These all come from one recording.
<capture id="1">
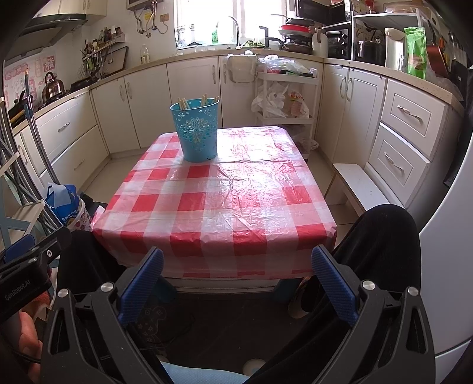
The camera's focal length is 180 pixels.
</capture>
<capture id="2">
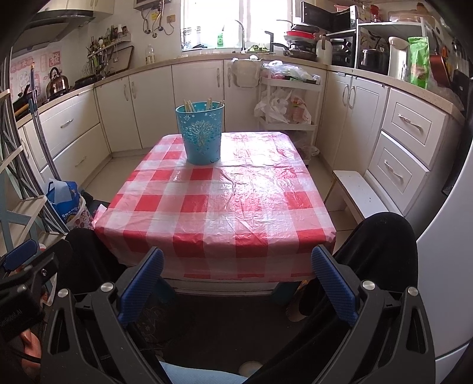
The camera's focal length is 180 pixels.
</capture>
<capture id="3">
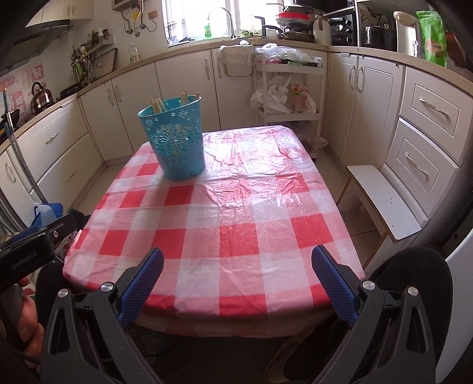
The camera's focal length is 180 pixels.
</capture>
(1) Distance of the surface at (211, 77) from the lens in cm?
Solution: 96.0 cm
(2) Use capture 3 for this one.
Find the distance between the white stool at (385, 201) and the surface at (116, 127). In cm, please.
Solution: 171.4 cm
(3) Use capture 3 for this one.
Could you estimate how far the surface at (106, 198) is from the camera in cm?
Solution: 35.9 cm
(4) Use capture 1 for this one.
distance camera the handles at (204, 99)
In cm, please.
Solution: 47.4 cm
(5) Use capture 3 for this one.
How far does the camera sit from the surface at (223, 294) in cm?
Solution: 19.9 cm
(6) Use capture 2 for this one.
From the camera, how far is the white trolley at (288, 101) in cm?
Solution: 102.2 cm
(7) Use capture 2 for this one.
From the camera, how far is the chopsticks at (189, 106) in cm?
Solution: 47.0 cm
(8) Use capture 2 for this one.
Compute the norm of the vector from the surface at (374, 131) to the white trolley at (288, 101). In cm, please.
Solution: 58.2 cm
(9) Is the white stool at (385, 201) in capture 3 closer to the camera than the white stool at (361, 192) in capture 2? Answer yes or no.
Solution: Yes
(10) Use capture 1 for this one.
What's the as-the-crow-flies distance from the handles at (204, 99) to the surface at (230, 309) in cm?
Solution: 71.1 cm
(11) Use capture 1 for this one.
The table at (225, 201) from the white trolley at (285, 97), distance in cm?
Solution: 90.4 cm
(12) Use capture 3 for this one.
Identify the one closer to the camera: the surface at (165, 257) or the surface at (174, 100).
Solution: The surface at (165, 257)
